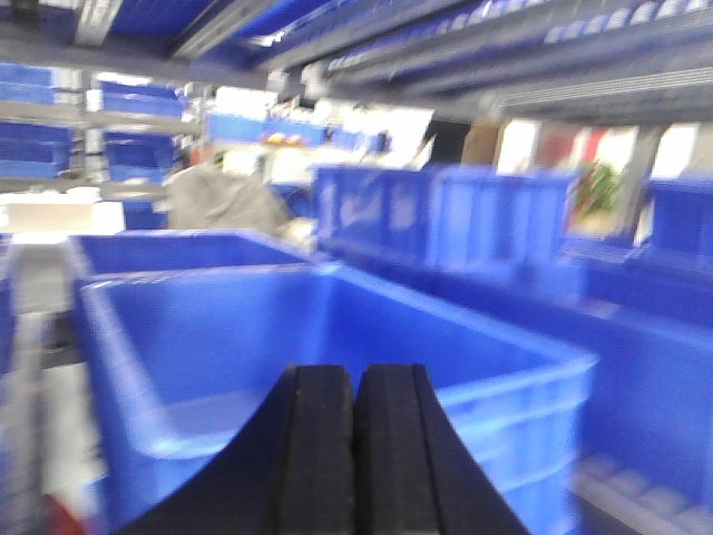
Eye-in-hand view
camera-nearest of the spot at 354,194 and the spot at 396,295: The spot at 396,295.
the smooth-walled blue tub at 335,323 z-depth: 701 mm.
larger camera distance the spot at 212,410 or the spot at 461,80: The spot at 461,80.
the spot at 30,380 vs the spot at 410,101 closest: The spot at 30,380.
